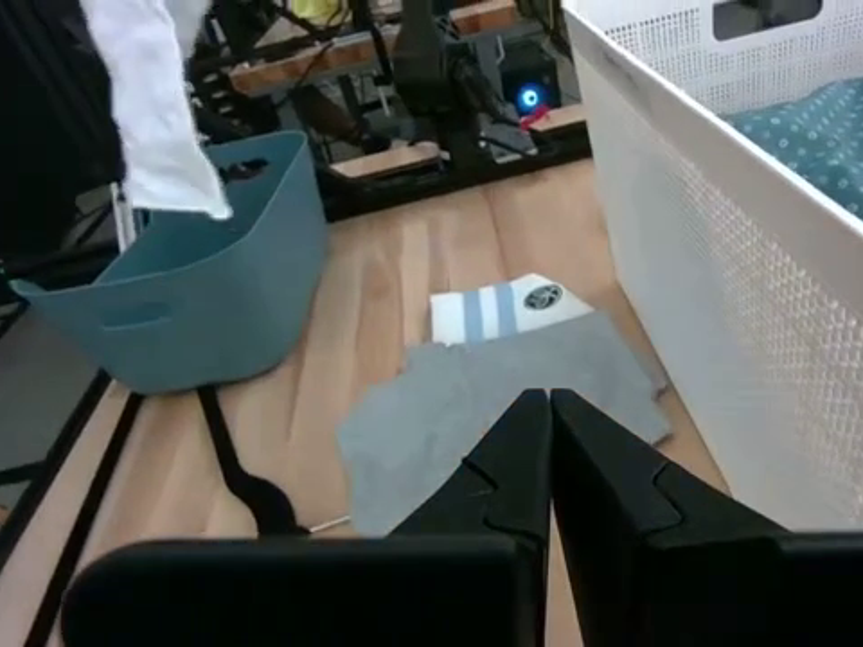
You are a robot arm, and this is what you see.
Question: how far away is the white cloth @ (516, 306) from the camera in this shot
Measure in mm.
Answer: 489 mm

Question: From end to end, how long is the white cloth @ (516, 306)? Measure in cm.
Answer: 12.0 cm

